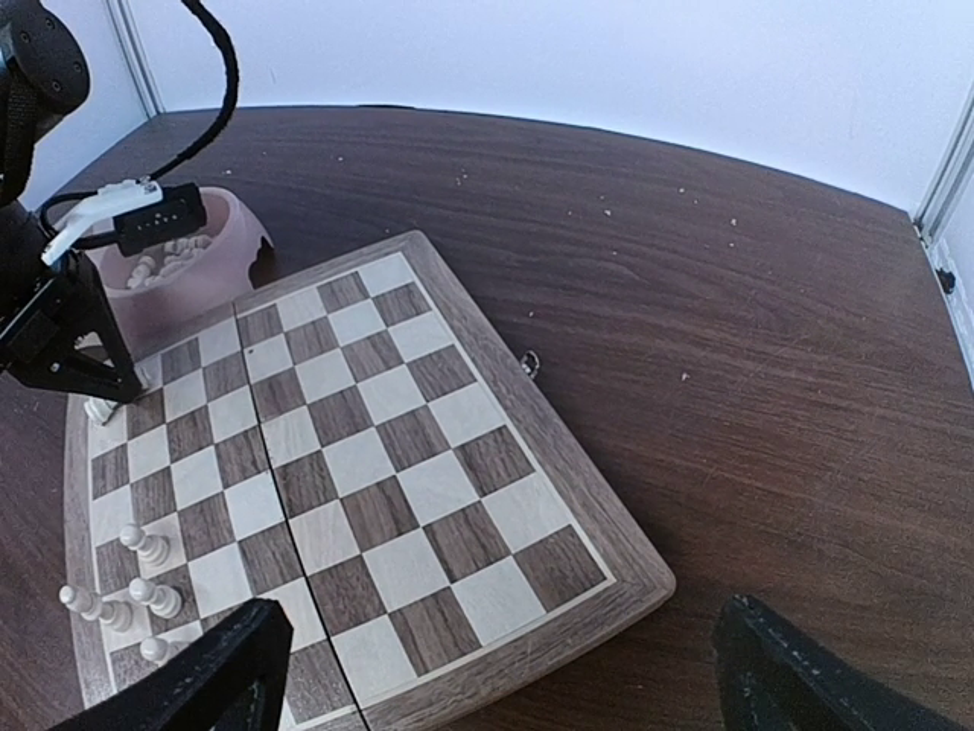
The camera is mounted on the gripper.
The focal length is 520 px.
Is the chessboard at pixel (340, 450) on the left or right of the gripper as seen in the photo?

left

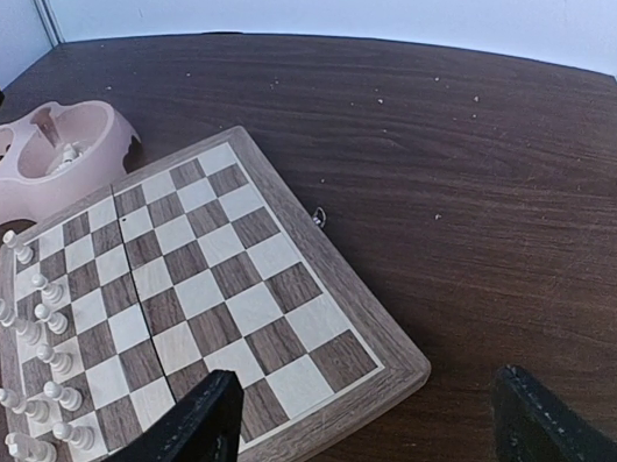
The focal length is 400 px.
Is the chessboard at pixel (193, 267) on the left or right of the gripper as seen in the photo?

left

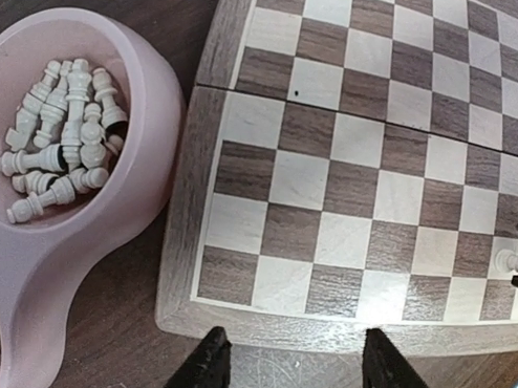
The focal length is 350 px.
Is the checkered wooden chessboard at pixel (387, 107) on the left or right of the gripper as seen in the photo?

right

